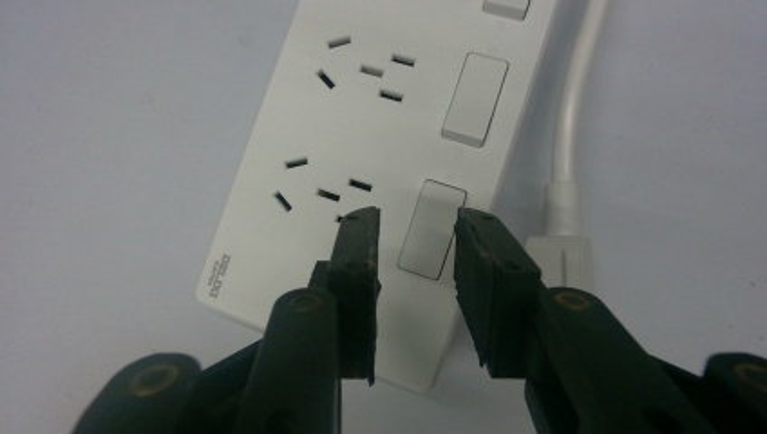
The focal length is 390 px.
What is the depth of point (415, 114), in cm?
12.8
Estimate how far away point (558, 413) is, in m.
0.06
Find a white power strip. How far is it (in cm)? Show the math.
Pixel: (388, 123)
Edge pixels: (257, 119), (492, 198)
Span in the image = √((492 − 257)² + (198 − 119)²) = 248 px
Physical span ≈ 8.3 cm
Depth = focal length × physical span ÷ span in the image = 390 × 8.3 ÷ 248 = 13.1 cm
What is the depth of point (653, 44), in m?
0.14
